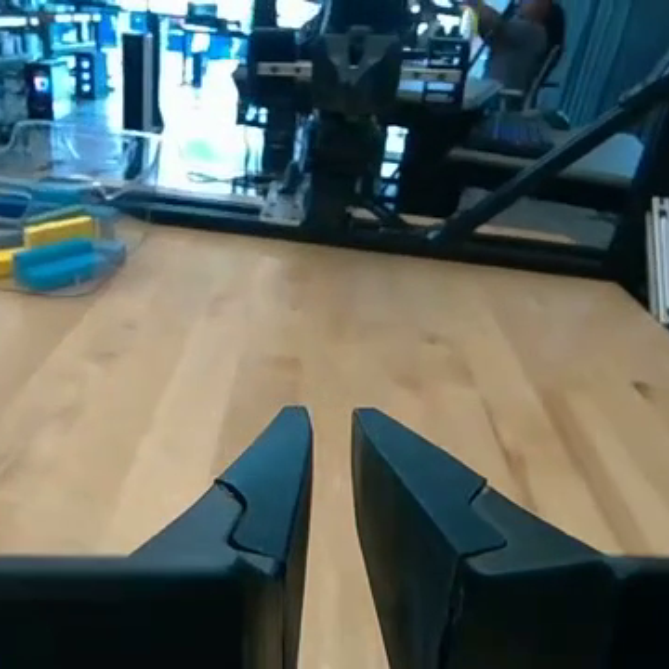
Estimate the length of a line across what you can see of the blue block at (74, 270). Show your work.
Actual span ≈ 8.1 cm
Edges: (18, 281), (106, 265)
Span in the image = √((106 - 18)² + (281 - 265)²) = 89 px
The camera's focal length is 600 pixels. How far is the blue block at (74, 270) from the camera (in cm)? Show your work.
Distance = focal length · actual span / span in the image = 600 · 8.1 / 89 = 54.6 cm
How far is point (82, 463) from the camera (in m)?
0.353
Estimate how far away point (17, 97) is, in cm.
419.3
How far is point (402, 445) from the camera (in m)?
0.089
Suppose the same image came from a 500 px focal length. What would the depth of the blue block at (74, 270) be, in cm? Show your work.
Distance = focal length · actual span / span in the image = 500 · 8.1 / 89 = 45.5 cm
